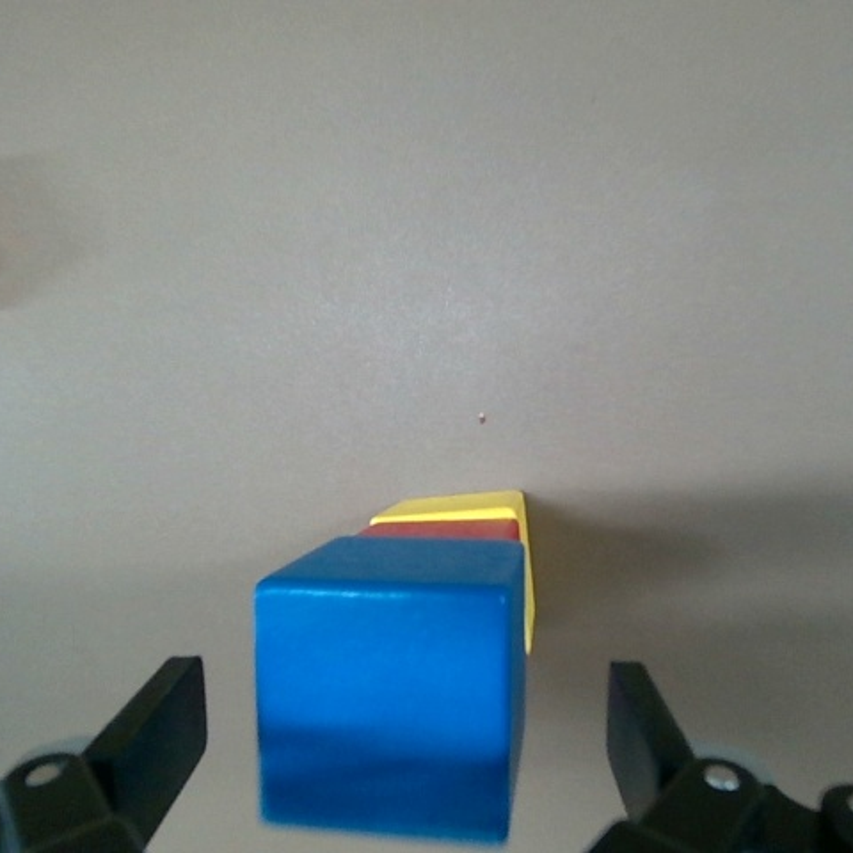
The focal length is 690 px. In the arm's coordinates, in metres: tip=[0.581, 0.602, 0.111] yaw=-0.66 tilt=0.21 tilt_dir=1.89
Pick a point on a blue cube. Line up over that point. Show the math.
Blue cube: at (390, 683)
Spot straight below the gripper: (414, 679)
Error right in the picture ≈ 0.006 m, after correcting for the viewing angle (in raw pixels, the point is left of the landing spot)
Error up in the picture ≈ 0.015 m
Picture right, in the arm's axes = (cos(yaw), sin(yaw)) = (cos(-0.66), sin(-0.66)) = (0.790, -0.613)
Picture up, in the arm's axes = (-sin(yaw), cos(yaw)) = (0.613, 0.790)
Move = error right × picture right + error up × picture up = 0.006 × (0.790, -0.613) + 0.015 × (0.613, 0.790) = (0.014, 0.008) m
New position = tip + move = (0.581, 0.602) + (0.014, 0.008) = (0.595, 0.610) m
Distance to move = √(0.014² + 0.008²) = 0.016 m
Lined up to begin with (within 0.02 m)? 0.016 < 0.02, so yes
